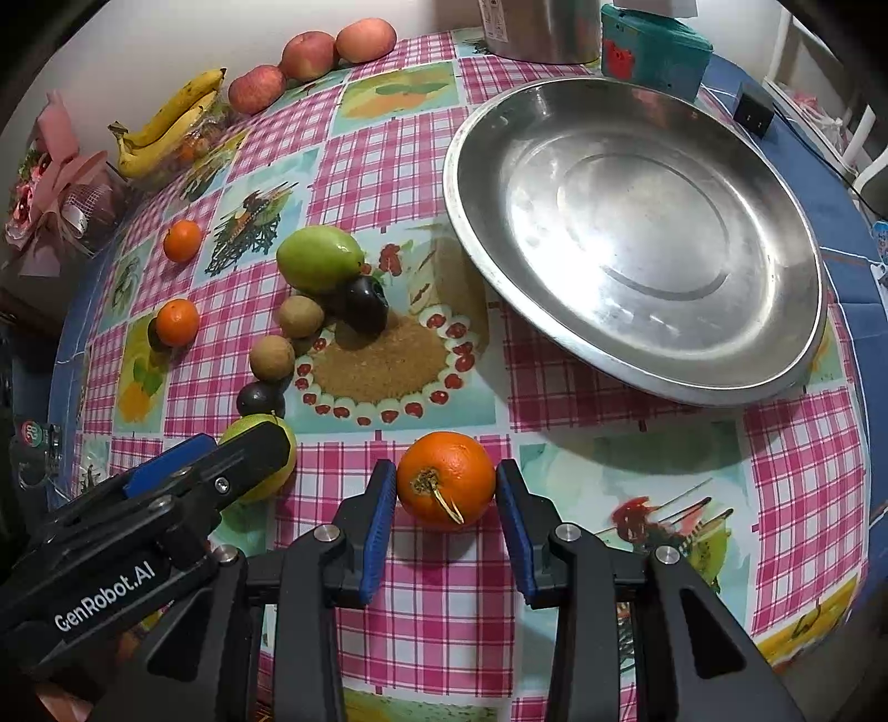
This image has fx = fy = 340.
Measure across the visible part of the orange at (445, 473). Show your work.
Physical span ~ 3.5 cm
Opposite edges: (445, 431), (445, 530)
Span in pixels = 530 - 431 = 99 px
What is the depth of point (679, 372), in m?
0.120
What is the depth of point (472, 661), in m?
0.112
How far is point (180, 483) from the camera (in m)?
0.072
